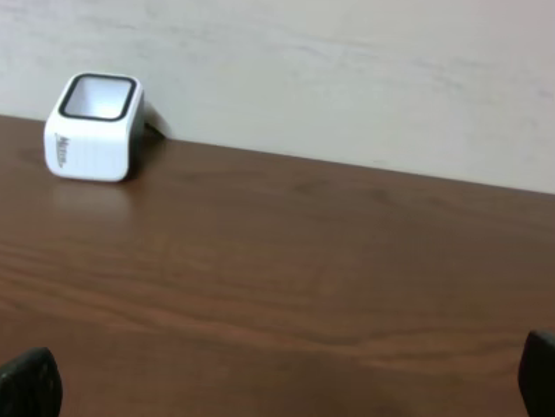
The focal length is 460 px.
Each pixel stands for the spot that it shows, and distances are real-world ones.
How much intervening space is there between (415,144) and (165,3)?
336mm

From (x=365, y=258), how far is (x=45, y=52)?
46.9cm

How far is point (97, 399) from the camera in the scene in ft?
0.858

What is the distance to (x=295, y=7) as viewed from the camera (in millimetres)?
500

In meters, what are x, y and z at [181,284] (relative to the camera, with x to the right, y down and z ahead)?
(-0.075, 0.059, 0.353)

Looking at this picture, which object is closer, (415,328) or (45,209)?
(415,328)

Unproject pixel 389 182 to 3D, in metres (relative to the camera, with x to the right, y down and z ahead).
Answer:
(0.134, -0.031, 0.543)

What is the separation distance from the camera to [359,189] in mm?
521

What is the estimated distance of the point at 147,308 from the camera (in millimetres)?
329

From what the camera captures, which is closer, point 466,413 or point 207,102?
point 466,413

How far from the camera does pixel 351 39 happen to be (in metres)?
0.505

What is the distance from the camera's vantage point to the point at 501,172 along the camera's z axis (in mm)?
556

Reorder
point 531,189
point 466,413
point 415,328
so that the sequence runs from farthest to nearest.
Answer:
point 531,189 > point 415,328 > point 466,413

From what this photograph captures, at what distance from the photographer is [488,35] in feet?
1.588

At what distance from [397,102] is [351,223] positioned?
6.66 inches

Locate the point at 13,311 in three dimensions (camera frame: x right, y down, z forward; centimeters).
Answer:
(-18.4, 7.2, 31.3)

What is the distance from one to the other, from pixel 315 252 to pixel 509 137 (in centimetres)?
29.7

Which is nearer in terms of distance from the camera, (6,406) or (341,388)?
(6,406)

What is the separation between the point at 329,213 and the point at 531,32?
0.289m

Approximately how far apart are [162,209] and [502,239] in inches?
13.49

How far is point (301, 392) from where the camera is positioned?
0.920 feet

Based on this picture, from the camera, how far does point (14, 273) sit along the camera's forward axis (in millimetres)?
345

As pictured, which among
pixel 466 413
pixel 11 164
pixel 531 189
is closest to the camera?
pixel 466 413
